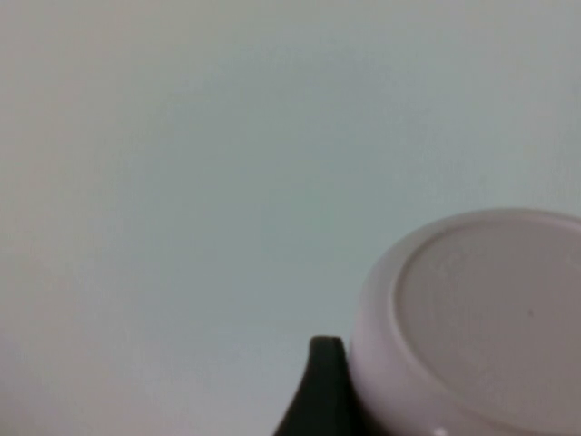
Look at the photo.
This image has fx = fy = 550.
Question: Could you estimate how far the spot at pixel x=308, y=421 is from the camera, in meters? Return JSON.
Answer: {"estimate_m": 0.083}

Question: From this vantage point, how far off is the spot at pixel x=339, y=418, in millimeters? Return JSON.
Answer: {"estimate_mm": 84}

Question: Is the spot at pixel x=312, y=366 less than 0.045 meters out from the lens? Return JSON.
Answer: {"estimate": false}

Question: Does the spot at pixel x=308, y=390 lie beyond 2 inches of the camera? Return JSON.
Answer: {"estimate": true}

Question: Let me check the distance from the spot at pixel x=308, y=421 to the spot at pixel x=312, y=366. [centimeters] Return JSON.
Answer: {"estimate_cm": 1.7}

